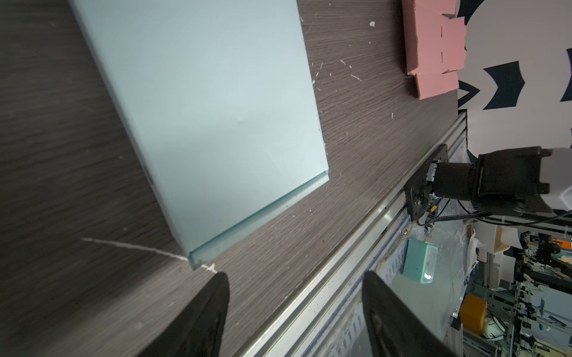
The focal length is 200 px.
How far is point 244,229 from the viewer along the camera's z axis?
105 mm

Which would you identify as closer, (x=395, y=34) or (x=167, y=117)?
(x=167, y=117)

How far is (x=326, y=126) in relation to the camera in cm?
20.5

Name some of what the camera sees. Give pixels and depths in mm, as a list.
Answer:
- box (201,107): 92 mm

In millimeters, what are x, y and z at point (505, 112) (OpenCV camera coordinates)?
(533, -136, 502)

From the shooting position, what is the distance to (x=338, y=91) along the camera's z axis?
21.3 centimetres

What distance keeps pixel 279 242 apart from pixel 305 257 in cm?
3.9

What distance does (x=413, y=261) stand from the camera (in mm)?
331

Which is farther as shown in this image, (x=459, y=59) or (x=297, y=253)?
(x=459, y=59)

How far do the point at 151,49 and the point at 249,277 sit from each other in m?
0.151

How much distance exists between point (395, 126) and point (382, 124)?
39mm

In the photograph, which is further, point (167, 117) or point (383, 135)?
point (383, 135)

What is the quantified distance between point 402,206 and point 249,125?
1.037 feet

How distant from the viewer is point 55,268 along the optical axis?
0.307 feet

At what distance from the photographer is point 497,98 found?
1.650 feet

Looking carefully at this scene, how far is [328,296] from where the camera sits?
225mm

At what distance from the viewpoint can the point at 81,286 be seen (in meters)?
0.100

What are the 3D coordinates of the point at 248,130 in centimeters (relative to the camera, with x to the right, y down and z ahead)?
(-2.4, -2.0, 10.7)
